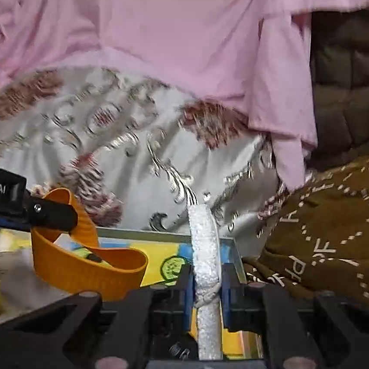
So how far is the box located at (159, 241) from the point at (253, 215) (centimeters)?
About 14.3 centimeters.

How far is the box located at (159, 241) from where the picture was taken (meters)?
It's about 0.437 meters away.

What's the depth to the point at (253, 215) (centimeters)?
Roughly 46.8 centimeters.

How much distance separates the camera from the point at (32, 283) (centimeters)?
Approximately 25.6 centimeters.

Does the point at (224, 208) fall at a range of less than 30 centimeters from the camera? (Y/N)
N.

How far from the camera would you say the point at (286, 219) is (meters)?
I'd say 0.357 meters.

